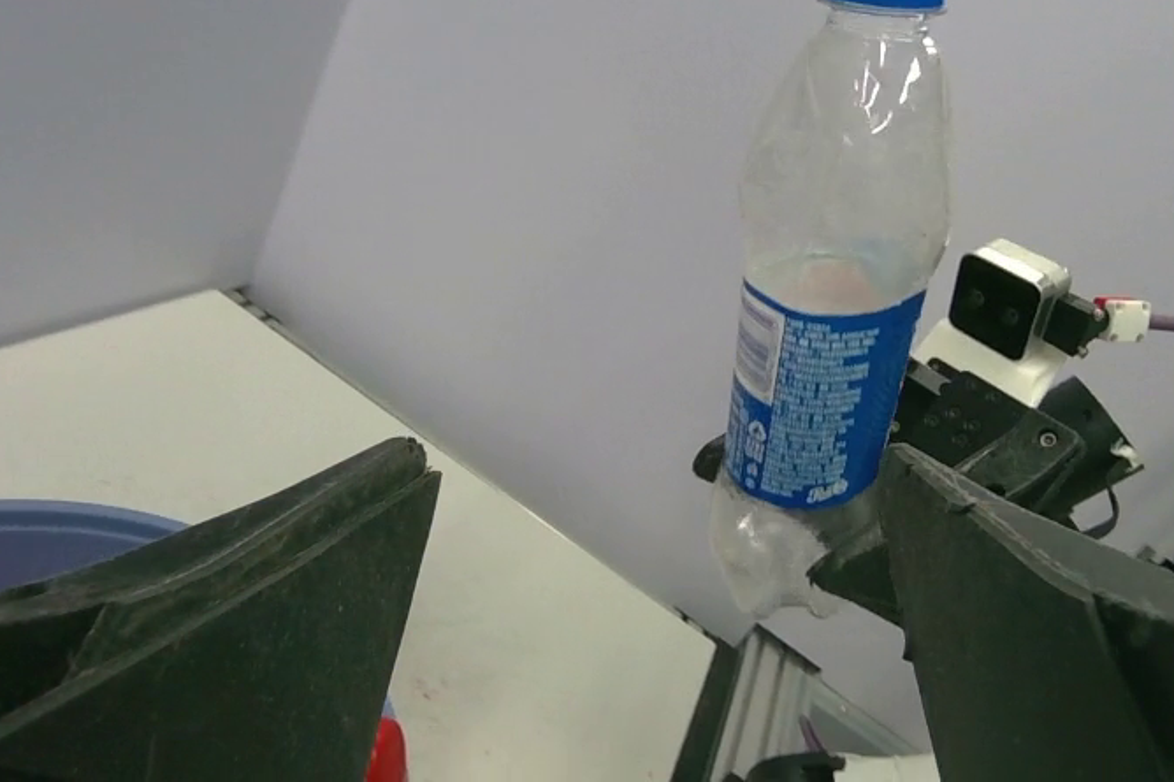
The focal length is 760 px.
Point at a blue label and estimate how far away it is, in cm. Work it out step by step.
Pixel: (821, 364)
Opposite edges: (735, 386), (894, 404)
Apparent size = sqrt((894 - 735)^2 + (404 - 386)^2) = 160 px
Actual size: about 5.0 cm
Distance from the camera = focal length * actual size / apparent size = 760 * 5.0 / 160 = 23.8 cm
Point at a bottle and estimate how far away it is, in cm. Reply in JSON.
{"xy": [847, 159], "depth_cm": 19.1}
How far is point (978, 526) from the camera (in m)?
0.10
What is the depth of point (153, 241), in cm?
74.6
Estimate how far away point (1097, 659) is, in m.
0.07
